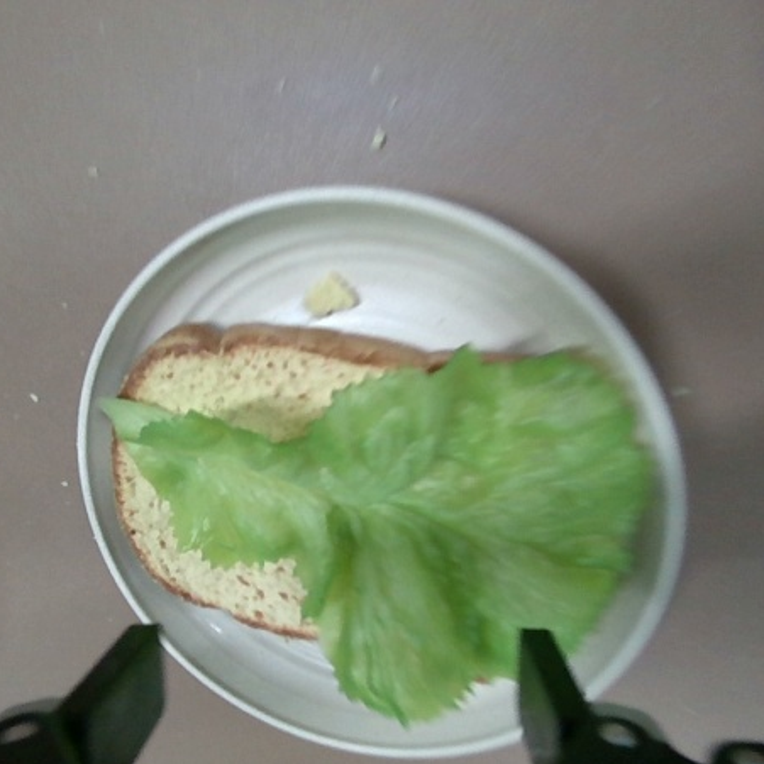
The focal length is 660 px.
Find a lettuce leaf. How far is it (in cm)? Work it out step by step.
Location: (456, 509)
Edge pixels: (369, 381), (417, 718)
Apparent span = √((417 - 369)² + (718 - 381)²) = 340 px
True span ≈ 10.2 cm
Distance from the camera = focal length · true span / apparent span = 660 · 10.2 / 340 = 19.8 cm
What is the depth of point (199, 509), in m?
0.215
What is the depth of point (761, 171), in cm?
18.1
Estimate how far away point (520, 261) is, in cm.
18.3
